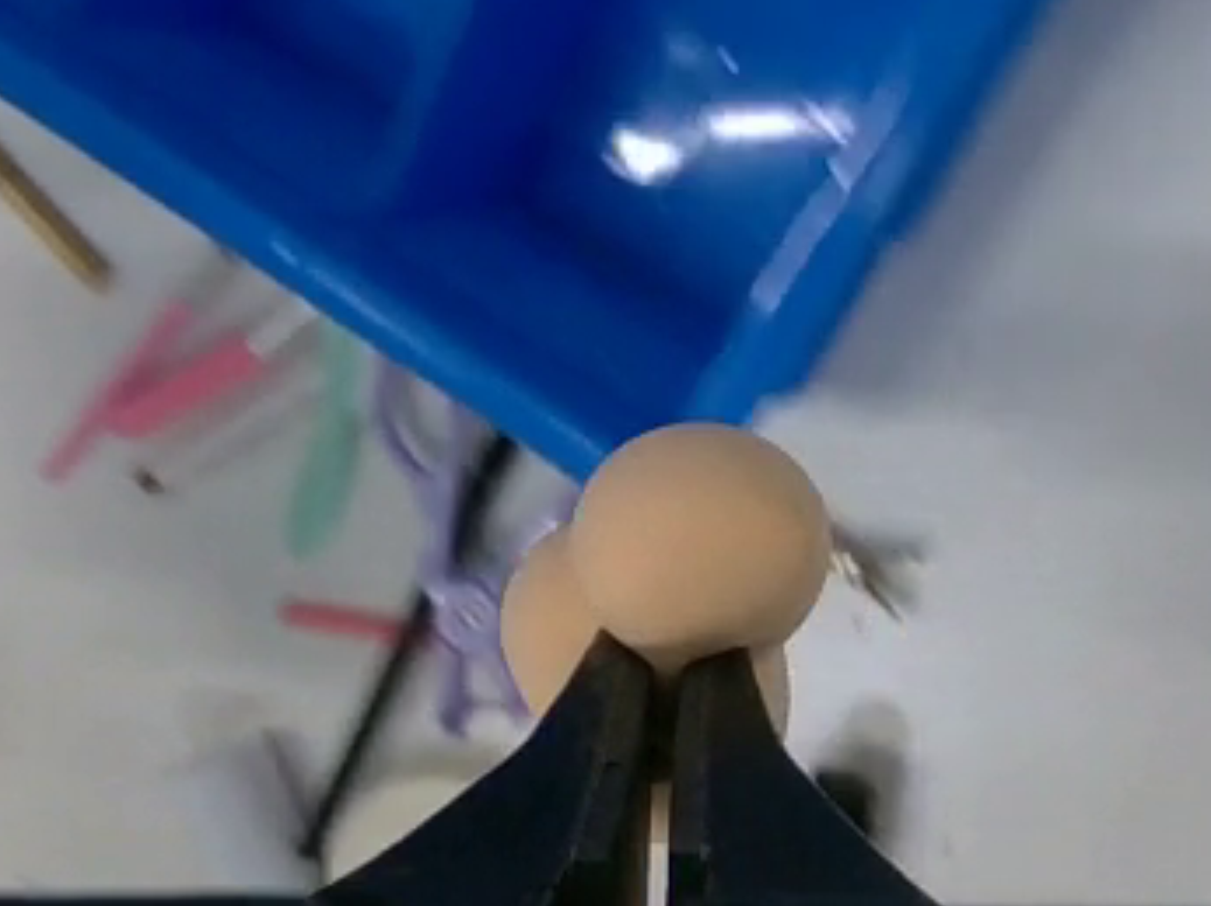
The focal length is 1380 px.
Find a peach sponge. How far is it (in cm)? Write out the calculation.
Pixel: (701, 526)
Opposite edges: (666, 673), (680, 425)
Apparent size = √((680 - 666)² + (673 - 425)²) = 248 px
Actual size ≈ 2.5 cm
Distance = focal length × actual size / apparent size = 1380 × 2.5 / 248 = 13.9 cm
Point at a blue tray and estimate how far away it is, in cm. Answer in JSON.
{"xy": [274, 5], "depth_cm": 33.0}
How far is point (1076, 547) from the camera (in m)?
0.311
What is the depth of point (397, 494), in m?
0.365
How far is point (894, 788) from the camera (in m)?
0.342
